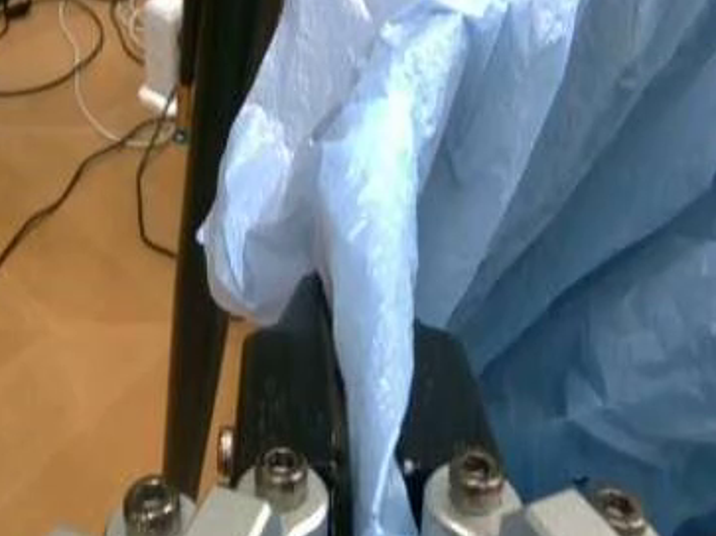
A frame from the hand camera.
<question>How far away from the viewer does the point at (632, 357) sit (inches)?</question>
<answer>7.0 inches.</answer>
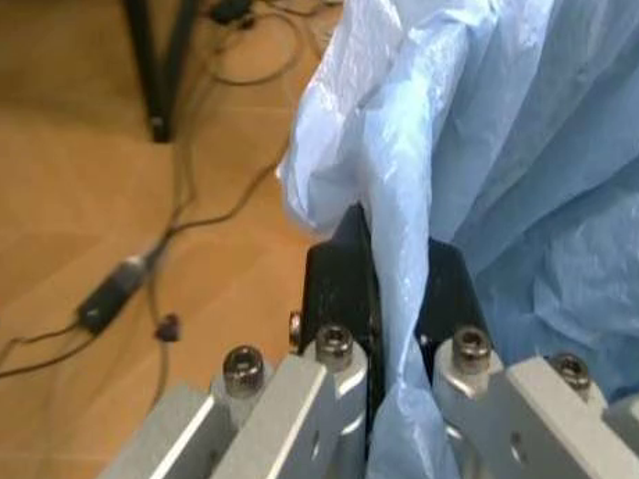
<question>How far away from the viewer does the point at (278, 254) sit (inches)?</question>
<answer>42.3 inches.</answer>
